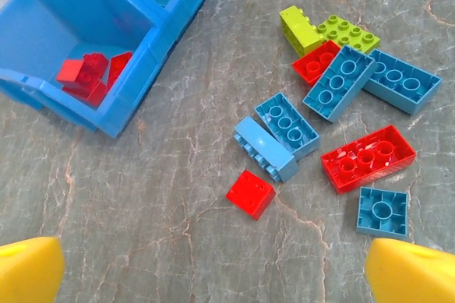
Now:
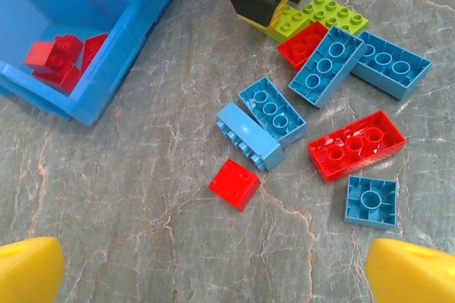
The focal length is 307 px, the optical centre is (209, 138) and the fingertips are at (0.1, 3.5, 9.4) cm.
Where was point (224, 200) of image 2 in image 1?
[240, 209]
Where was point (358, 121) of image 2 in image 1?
[369, 135]
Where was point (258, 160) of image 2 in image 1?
[273, 171]
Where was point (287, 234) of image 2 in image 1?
[301, 242]
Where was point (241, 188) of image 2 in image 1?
[257, 198]
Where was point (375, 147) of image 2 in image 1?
[386, 160]
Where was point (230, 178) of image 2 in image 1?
[246, 188]
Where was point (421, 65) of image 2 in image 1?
[431, 82]
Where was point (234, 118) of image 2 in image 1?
[251, 131]
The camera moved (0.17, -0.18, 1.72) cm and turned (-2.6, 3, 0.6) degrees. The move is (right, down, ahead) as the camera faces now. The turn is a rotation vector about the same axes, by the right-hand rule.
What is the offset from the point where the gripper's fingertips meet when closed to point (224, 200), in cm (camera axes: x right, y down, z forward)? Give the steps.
Match in image 1: (240, 209)
Lens distortion: small
Without the rotation = (240, 209) rotated by (2.6, -3, -0.6) degrees = (224, 194)
Shift in y = 194 - 200 = -6 px, too small to triangulate
Depth ≈ 27.4 cm
Right of the camera = (x - centre x) * depth / focal length = (224 - 209) * 27.4 / 307 = 1.3 cm
Down from the camera = (y - centre y) * depth / focal length = (200 - 138) * 27.4 / 307 = 5.5 cm
From the fingertips = (right, down, depth) - fingertips = (1.3, 5.5, 27.4) - (0.1, 3.5, 9.4) = (1.2, 2.0, 18.0) cm
Is that point where the fingertips would close? no
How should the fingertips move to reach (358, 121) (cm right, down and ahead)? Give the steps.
Match in image 1: (369, 135)
Lens distortion: small
Without the rotation = (369, 135) rotated by (2.6, -3, -0.6) degrees = (349, 120)
Shift in x = 349 - 358 = -9 px, too small to triangulate
Depth ≈ 24.0 cm
Right of the camera = (x - centre x) * depth / focal length = (358 - 209) * 24.0 / 307 = 11.6 cm
Down from the camera = (y - centre y) * depth / focal length = (121 - 138) * 24.0 / 307 = -1.3 cm
From the fingertips = (right, down, depth) - fingertips = (11.6, -1.3, 24.0) - (0.1, 3.5, 9.4) = (11.5, -4.8, 14.6) cm
Is that point where the fingertips would close? no
